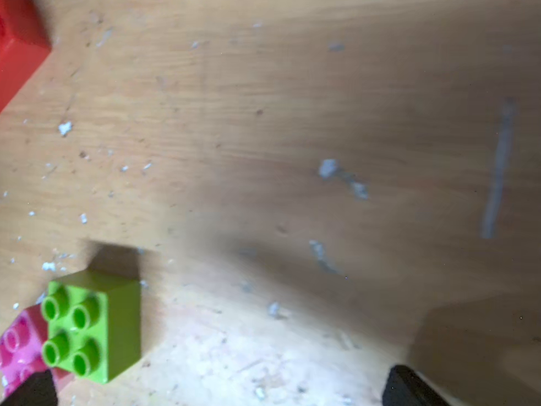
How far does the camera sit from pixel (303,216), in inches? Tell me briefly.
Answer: Maybe 4.8 inches.
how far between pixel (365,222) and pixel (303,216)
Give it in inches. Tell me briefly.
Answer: Best guess: 0.7 inches.
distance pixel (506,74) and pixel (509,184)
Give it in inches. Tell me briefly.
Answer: It's about 1.0 inches.
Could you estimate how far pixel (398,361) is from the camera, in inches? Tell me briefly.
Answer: It's about 4.5 inches away.
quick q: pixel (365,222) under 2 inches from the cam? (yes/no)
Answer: No.
